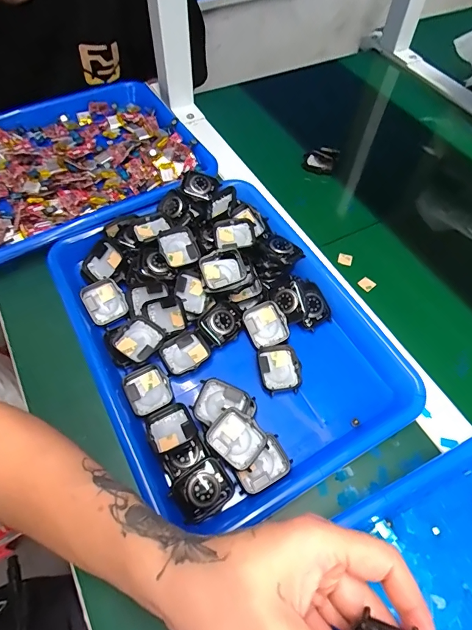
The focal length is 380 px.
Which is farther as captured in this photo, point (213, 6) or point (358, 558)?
point (213, 6)

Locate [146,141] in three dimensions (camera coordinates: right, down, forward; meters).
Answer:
(-0.119, -0.230, 0.511)

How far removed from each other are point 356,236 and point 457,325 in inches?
9.31

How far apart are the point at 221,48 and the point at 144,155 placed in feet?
2.843

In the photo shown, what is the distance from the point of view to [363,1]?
1241 millimetres

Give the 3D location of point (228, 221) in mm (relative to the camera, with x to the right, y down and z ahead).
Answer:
(-8, -99, 407)

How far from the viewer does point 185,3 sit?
49.1cm

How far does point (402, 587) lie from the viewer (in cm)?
19.0

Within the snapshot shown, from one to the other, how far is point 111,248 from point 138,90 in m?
0.304

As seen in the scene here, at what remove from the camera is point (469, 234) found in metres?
0.700

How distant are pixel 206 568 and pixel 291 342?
220 mm

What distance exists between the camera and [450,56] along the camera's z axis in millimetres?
760

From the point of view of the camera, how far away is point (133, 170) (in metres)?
0.480

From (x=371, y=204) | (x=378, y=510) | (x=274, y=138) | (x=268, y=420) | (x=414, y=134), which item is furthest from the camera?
(x=371, y=204)

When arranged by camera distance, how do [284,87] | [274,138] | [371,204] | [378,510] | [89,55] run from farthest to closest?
[371,204], [274,138], [284,87], [89,55], [378,510]

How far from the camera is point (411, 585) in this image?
19.0 centimetres

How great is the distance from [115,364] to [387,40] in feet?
2.374

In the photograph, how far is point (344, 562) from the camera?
19.4 cm

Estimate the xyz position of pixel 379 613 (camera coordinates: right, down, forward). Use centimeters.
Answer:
(7.2, 15.0, 19.4)

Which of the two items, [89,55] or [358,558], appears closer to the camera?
[358,558]

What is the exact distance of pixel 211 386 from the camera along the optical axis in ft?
1.082

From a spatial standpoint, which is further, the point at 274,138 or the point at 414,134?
the point at 414,134

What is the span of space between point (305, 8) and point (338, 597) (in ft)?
4.788
